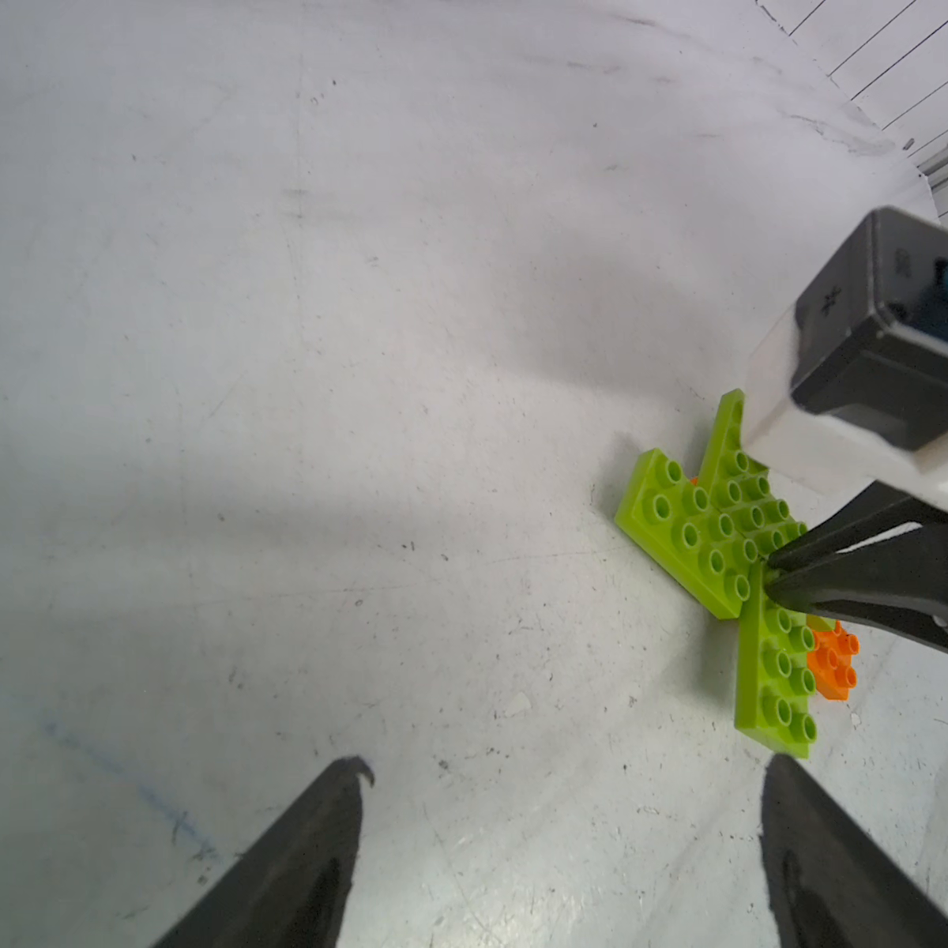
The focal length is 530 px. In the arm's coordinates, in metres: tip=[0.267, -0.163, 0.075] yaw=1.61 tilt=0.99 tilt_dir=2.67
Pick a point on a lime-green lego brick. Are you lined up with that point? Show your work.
Lime-green lego brick: at (686, 535)
Spot straight below the gripper: (399, 745)
Offset right in the image ≈ 0.097 m
Offset up in the image ≈ 0.062 m
Image right, in the arm's axes = (cos(yaw), sin(yaw)) = (cos(1.61), sin(1.61)) = (-0.039, 0.999)
Image up, in the arm's axes = (-sin(yaw), cos(yaw)) = (-0.999, -0.039)
Move = offset right × image right + offset up × image up = 0.097 × (-0.039, 0.999) + 0.062 × (-0.999, -0.039) = (-0.066, 0.094) m
Target = tip + move = (0.267, -0.163) + (-0.066, 0.094) = (0.201, -0.069) m
Length of the move = √((-0.066)² + 0.094²) = 0.115 m
Lined up (within 0.02 m)? 0.115 ≥ 0.02, so no
